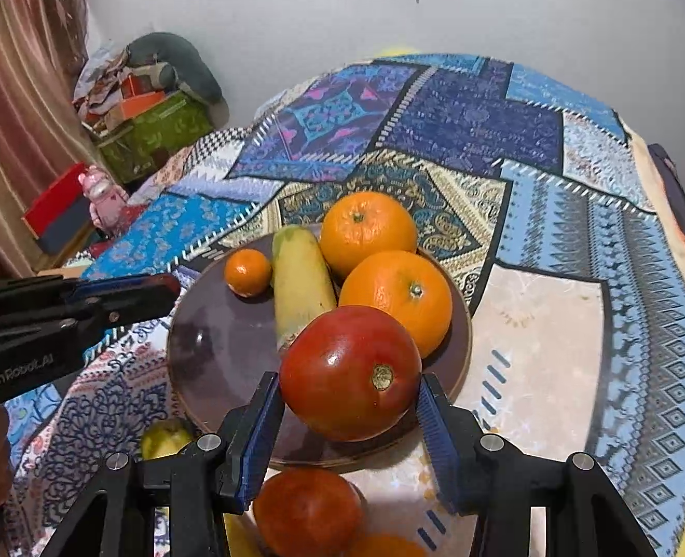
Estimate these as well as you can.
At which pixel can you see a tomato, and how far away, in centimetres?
(350, 372), 9.4 cm
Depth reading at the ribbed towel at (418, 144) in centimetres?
No ribbed towel in view.
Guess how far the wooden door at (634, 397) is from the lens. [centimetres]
Not in view.
